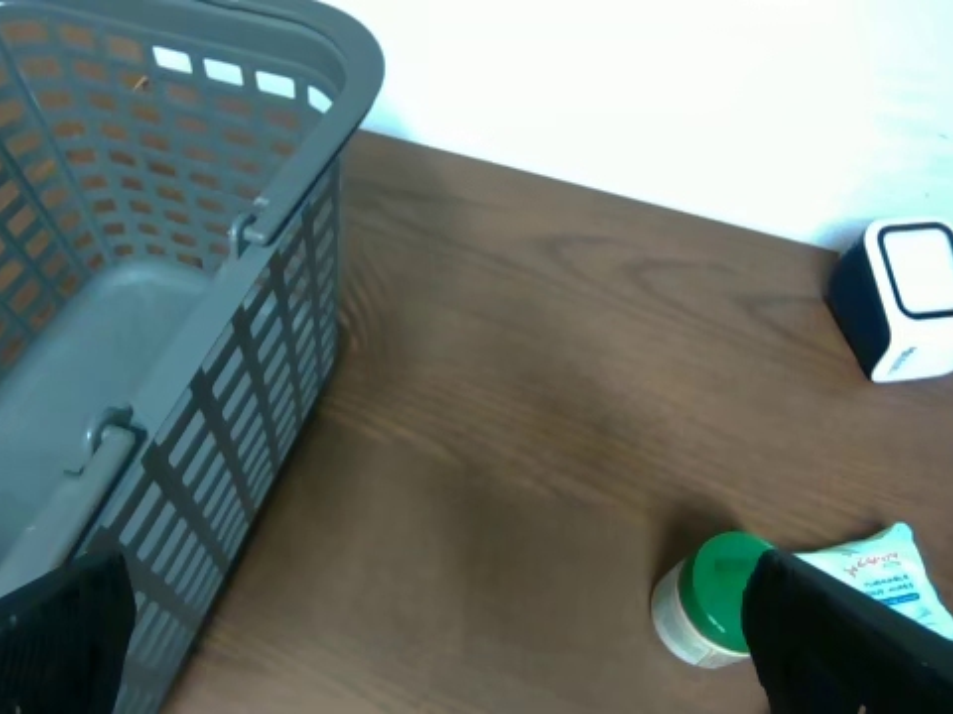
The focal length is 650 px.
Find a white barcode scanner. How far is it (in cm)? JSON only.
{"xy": [902, 294], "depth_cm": 52.2}
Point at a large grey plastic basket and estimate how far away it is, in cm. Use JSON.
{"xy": [68, 177], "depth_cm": 46.9}
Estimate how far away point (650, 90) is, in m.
0.579
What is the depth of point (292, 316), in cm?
35.6
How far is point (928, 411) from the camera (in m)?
0.543
